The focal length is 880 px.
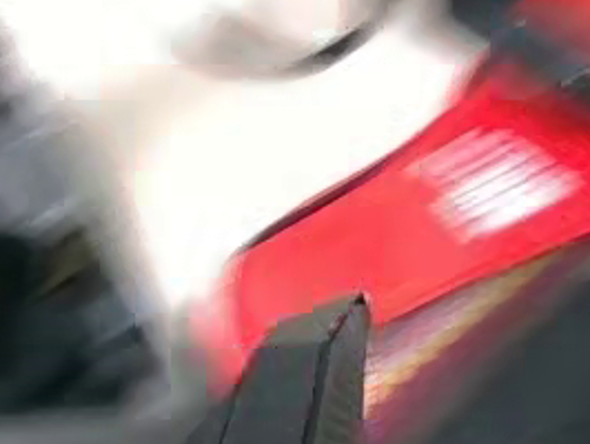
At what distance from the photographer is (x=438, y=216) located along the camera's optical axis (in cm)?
22.3

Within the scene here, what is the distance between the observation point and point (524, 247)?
0.21 meters

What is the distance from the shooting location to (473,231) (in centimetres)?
21.6

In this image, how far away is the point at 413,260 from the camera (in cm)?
22.0

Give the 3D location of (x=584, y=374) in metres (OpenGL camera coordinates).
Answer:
(0.066, -0.035, -0.193)

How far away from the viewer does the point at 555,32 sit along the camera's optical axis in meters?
0.22

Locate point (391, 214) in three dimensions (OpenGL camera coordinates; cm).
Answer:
(2.6, 0.2, -22.9)

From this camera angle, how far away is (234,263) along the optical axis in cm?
24.6

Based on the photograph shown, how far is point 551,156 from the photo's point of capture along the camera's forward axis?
0.22 meters

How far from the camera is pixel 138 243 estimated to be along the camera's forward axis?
12.38 inches

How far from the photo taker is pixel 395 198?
231mm
